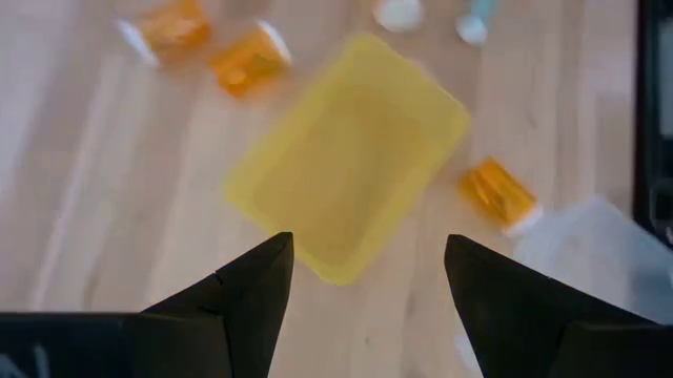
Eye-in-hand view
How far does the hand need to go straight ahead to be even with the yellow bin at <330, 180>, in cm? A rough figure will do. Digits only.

22

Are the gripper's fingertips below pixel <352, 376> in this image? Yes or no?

no

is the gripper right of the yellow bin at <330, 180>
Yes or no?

yes

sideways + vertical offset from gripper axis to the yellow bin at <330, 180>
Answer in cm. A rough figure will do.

left by 2 and down by 5

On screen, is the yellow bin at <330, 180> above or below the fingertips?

above

